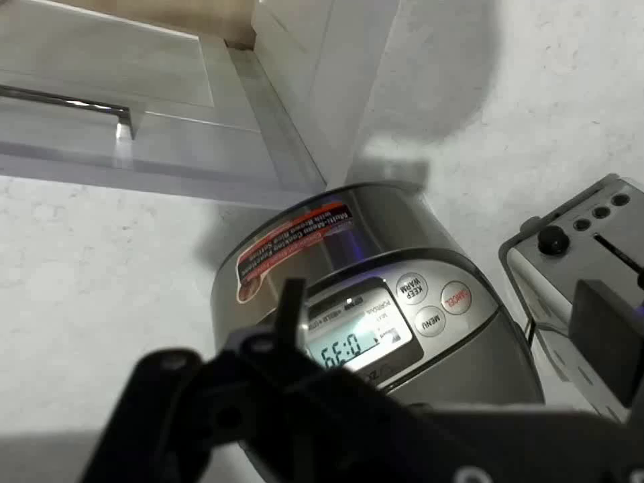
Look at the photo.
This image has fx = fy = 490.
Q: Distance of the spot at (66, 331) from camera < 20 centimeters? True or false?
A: false
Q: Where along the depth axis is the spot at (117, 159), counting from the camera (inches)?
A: 17.5 inches
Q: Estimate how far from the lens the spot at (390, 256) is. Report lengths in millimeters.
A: 320 millimeters
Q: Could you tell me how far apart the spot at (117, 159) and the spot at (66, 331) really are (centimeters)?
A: 16.2 centimeters
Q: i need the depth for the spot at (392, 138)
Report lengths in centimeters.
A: 43.0 centimeters
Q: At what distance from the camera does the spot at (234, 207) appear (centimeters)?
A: 42.9 centimeters
